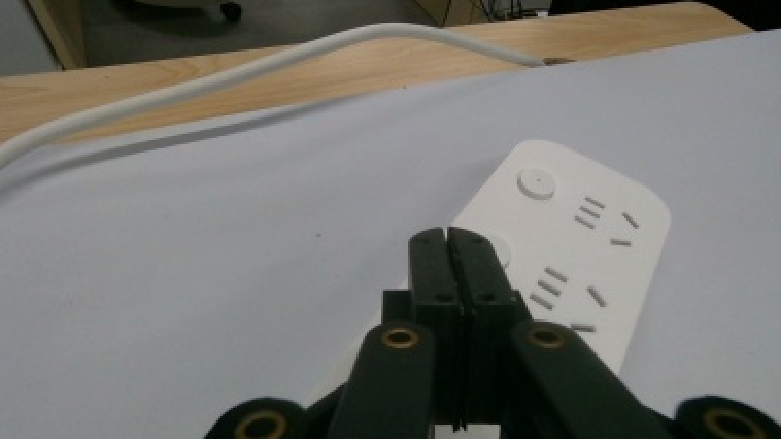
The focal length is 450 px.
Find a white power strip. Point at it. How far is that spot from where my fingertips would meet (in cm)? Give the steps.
Where the fingertips would meet: at (438, 271), depth ≈ 11.4 cm
White power strip: at (573, 223), depth ≈ 16.2 cm
Forward = object depth − fingertip depth = 16.2 − 11.4 = 4.8 cm
Right of the fingertips ≈ 5.3 cm
Down from the fingertips ≈ -1.4 cm
Distance = √(forward² + right² + down²) = √(4.8² + 5.3² + (-1.4)²) = 7.3 cm
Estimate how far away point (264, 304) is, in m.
0.162
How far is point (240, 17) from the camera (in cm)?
151.8
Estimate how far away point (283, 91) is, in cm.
26.1
